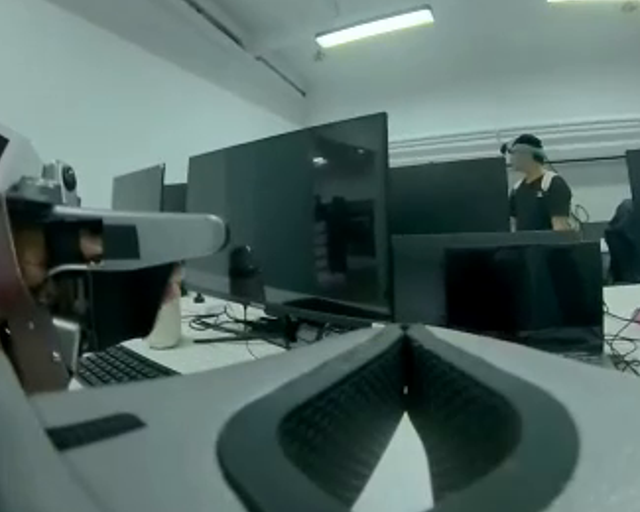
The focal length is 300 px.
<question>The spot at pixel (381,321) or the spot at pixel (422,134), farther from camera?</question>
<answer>The spot at pixel (422,134)</answer>
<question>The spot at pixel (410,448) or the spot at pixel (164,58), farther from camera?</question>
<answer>The spot at pixel (164,58)</answer>
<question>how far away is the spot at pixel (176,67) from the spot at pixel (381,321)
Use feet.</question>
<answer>11.0 ft</answer>
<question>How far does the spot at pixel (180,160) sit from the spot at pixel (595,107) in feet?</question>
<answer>14.7 ft</answer>
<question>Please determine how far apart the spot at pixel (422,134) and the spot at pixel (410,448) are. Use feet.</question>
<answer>11.7 ft</answer>
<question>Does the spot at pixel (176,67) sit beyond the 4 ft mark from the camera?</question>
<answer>Yes</answer>
